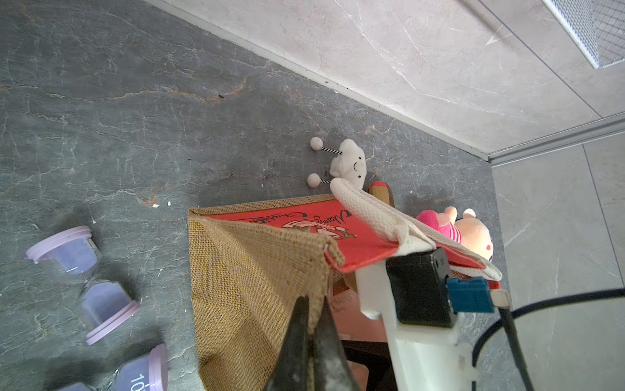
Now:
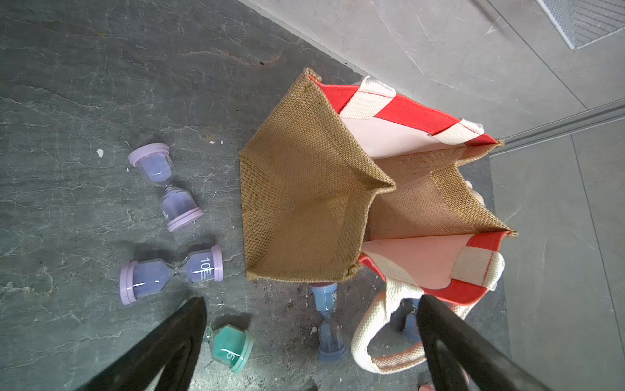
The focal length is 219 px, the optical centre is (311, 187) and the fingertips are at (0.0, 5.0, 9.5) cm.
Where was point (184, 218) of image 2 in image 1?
[110, 325]
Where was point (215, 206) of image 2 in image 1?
[160, 288]
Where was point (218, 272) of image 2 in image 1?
[155, 388]
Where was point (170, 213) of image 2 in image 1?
[89, 320]
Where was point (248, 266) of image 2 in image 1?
[203, 362]
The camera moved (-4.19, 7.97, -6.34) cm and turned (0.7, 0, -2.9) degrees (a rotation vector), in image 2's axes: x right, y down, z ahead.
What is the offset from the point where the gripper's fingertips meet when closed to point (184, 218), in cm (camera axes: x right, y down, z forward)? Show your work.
Same point in image 1: (110, 325)
Lens distortion: small
Corrected for the turn = (110, 325) rotated by (-0.7, 0, 2.9) degrees = (102, 318)
Disparity in y = 318 - 218 = 100 px
Pixels from centre = 318 - 187 = 131 px
Depth = (focal length * move down - pixels from centre * move ahead) / disparity = (219 * 7.97 - 131 * (-6.34)) / 100 = (1745.43 - (-830.54)) / 100 = 2575.97 / 100 = 25.8 cm
Right of the camera ~ -15.0 cm
Down from the camera ~ 3.4 cm
From the fingertips = (right, down, depth) - fingertips = (-15.0, 3.4, 25.8) - (0.0, 5.0, 9.5) = (-15.0, -1.6, 16.3) cm
Between the fingers? no
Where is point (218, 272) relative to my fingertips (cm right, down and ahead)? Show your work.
Same point in image 1: (155, 388)
Lens distortion: small
Corrected for the turn = (155, 388) rotated by (-0.7, 0, 2.9) degrees = (143, 385)
Disparity in y = 385 - 272 = 113 px
Pixels from centre = 385 - 187 = 198 px
Depth = (focal length * move down - pixels from centre * move ahead) / disparity = (219 * 7.97 - 198 * (-6.34)) / 113 = (1745.43 - (-1255.32)) / 113 = 3000.75 / 113 = 26.6 cm
Right of the camera ~ -11.4 cm
Down from the camera ~ 9.7 cm
From the fingertips = (right, down, depth) - fingertips = (-11.4, 9.7, 26.6) - (0.0, 5.0, 9.5) = (-11.4, 4.7, 17.1) cm
Between the fingers? no
